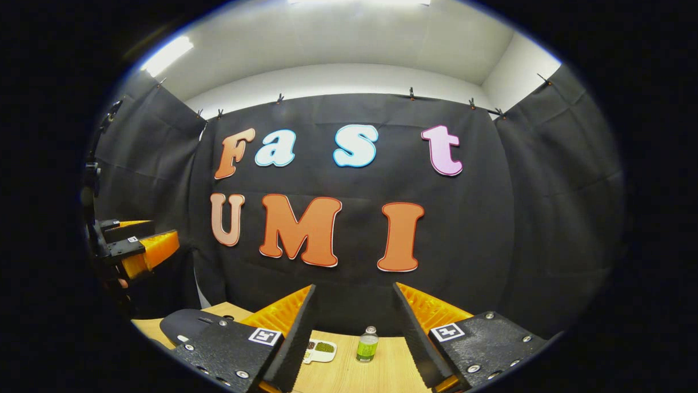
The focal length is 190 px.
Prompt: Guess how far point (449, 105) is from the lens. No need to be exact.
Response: 86 cm

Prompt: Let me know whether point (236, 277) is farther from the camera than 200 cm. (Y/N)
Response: N

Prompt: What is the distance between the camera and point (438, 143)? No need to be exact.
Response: 79 cm

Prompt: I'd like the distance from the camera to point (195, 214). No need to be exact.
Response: 72 cm

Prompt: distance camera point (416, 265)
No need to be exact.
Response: 63 cm

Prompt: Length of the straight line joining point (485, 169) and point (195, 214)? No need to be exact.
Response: 151 cm

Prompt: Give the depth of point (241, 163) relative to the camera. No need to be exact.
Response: 78 cm

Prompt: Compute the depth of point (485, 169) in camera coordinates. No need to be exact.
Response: 71 cm

